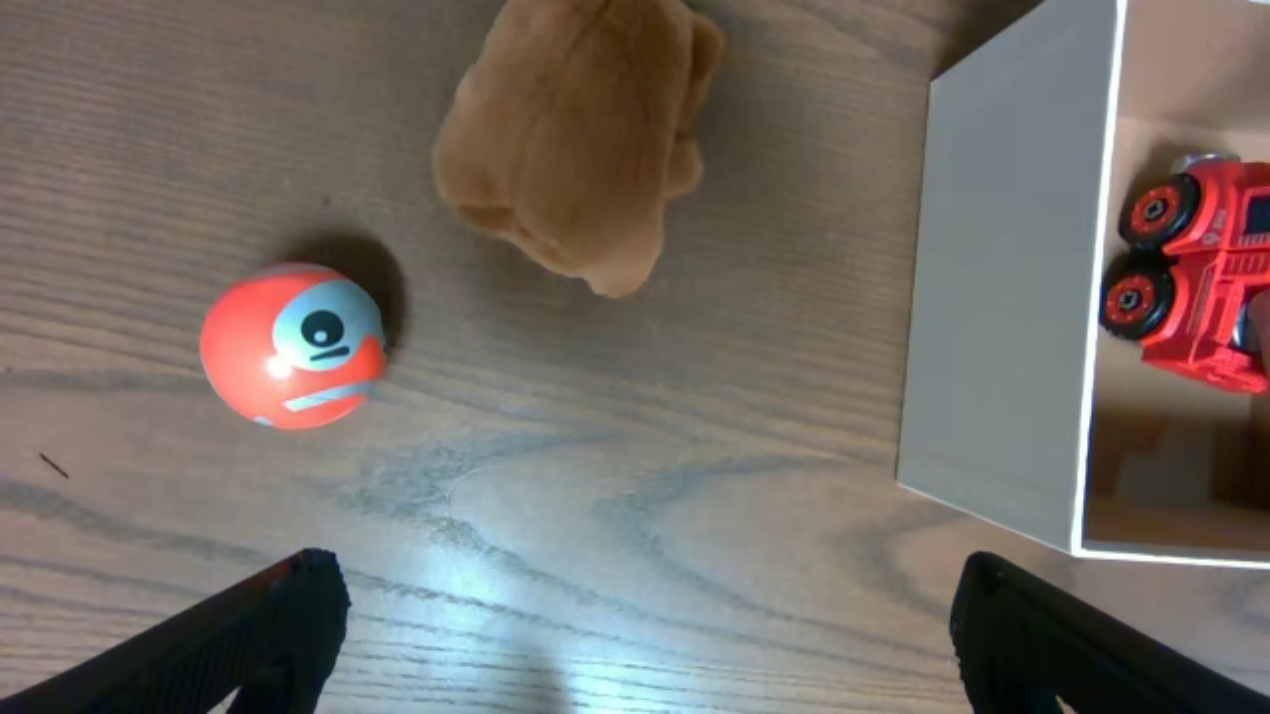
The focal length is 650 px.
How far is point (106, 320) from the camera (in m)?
0.250
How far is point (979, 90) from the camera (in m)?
0.248
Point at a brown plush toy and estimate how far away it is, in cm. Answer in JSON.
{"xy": [566, 155], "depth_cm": 20.0}
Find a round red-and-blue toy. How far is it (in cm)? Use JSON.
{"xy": [292, 326], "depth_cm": 20.7}
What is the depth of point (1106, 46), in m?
0.183
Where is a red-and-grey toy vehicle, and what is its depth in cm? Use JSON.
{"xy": [1183, 280], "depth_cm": 26.9}
